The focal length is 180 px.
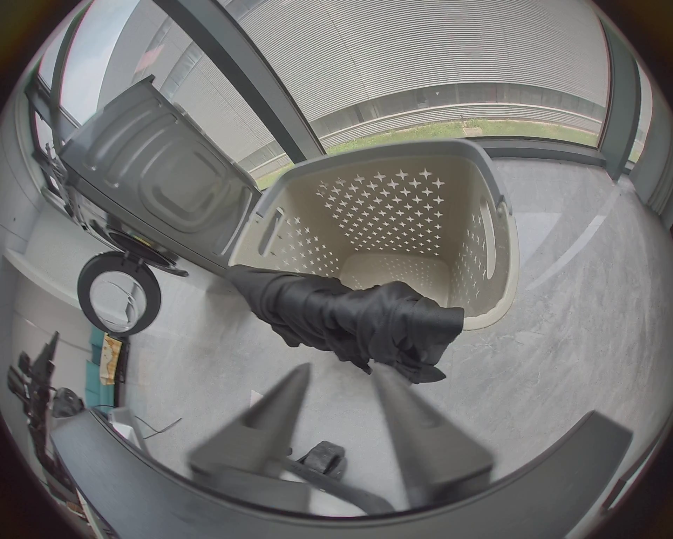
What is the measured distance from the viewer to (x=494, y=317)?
4.16 inches

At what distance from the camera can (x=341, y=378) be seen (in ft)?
1.503

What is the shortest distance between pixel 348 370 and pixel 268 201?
463mm

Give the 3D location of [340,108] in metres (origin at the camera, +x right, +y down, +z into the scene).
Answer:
(0.016, -0.639, 0.581)

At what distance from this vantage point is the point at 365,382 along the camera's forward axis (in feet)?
1.410

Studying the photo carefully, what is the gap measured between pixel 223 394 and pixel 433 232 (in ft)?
3.147

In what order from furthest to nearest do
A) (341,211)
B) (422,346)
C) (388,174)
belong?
(341,211) > (388,174) > (422,346)

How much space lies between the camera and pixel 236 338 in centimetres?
69.1

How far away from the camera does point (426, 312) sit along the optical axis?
5.32 inches

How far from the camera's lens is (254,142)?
0.739 metres

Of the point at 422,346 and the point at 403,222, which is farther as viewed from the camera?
the point at 403,222

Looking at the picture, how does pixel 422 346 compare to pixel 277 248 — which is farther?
pixel 277 248

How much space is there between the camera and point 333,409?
1.400ft

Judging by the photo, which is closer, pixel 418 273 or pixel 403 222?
pixel 403 222

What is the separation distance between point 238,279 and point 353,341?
0.187 metres

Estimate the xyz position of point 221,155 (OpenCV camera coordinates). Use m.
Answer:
(-0.405, -0.398, 0.506)

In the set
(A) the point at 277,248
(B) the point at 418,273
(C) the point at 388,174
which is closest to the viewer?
(C) the point at 388,174

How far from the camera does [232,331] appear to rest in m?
0.721

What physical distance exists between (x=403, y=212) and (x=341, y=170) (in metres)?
0.156

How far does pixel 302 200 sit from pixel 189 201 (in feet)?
1.186

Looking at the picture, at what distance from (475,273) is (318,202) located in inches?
13.59

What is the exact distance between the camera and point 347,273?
1.921 ft

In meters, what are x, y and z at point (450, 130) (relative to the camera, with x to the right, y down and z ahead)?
(0.464, -0.566, 0.551)
